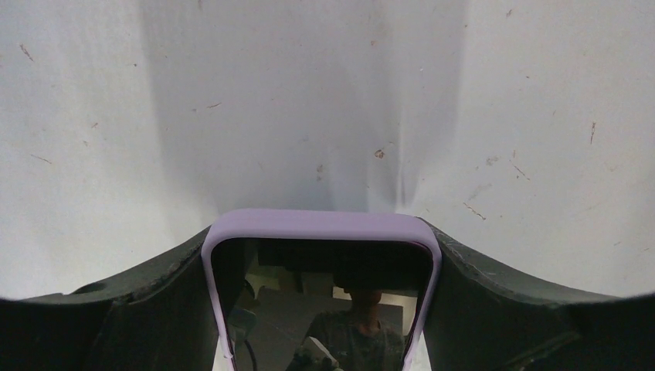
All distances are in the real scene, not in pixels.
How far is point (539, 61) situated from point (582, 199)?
7.5cm

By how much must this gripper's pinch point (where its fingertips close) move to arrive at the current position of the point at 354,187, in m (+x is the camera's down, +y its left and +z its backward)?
(-0.017, -0.014, -0.003)

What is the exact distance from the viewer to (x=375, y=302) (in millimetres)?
118

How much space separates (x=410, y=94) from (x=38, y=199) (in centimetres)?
16.5

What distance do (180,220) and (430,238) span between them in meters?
0.11

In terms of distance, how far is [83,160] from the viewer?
137 mm

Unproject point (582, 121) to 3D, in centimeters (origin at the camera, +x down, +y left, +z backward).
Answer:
(-3.0, -11.9, -15.5)

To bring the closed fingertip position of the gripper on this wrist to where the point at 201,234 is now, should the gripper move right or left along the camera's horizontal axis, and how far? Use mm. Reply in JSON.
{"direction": "left", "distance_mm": 44}

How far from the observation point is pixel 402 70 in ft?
0.46

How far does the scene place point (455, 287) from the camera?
0.09m

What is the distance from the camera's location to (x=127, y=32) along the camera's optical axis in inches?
4.96

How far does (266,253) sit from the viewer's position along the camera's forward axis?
0.11 metres

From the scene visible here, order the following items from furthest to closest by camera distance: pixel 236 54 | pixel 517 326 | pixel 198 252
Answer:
pixel 236 54
pixel 198 252
pixel 517 326

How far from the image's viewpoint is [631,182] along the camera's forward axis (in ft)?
0.55

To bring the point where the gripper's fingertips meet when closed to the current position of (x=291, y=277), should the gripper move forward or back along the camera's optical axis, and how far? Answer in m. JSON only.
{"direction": "back", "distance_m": 0.035}

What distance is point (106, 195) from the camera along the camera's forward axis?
14.2cm

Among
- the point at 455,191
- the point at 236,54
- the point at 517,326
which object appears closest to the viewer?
the point at 517,326

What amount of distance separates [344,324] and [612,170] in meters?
0.15

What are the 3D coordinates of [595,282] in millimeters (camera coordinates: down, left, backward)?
(53, -147, -181)

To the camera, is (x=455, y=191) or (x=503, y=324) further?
(x=455, y=191)

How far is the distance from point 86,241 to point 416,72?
163mm

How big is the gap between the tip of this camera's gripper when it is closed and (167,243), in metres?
0.07

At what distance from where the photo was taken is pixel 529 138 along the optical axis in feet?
0.51

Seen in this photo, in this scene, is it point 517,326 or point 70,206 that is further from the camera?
point 70,206

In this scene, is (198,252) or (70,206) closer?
(198,252)

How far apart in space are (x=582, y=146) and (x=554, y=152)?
1.4 cm

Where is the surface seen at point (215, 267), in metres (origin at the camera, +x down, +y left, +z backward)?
(0.027, 0.038, -0.110)
